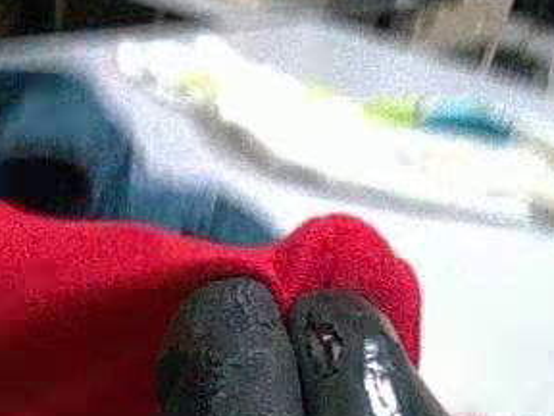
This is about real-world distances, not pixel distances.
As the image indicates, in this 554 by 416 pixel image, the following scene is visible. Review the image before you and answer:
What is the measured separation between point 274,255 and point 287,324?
17mm

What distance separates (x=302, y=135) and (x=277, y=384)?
0.597 metres

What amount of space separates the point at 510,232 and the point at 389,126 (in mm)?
148

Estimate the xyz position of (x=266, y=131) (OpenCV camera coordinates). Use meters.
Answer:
(-0.010, -0.062, 0.659)

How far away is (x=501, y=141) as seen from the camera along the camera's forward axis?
2.329 ft

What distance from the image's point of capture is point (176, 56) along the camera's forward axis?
0.814 m

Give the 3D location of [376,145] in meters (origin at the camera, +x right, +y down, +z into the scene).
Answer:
(0.082, -0.051, 0.674)

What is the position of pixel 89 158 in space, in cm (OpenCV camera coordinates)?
(-5.6, -1.4, 22.9)

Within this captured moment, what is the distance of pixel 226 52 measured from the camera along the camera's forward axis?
90.2cm

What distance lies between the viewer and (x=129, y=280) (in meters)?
0.101

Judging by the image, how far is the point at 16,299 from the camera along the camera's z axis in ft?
0.357

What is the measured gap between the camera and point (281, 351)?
7.6 centimetres

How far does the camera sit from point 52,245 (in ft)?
0.376

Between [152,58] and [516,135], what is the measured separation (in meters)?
0.364

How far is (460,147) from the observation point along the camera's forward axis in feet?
2.258

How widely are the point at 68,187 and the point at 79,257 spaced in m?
0.128

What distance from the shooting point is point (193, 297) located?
0.284 ft
